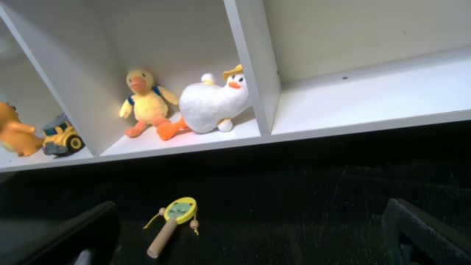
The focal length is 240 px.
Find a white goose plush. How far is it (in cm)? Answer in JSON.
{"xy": [213, 103], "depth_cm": 34.5}
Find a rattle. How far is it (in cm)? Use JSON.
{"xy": [180, 210], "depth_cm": 34.6}
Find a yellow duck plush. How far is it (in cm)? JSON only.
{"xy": [151, 107], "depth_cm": 47.1}
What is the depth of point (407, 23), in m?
0.39
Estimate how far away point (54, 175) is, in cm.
66.1
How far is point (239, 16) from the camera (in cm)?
25.8
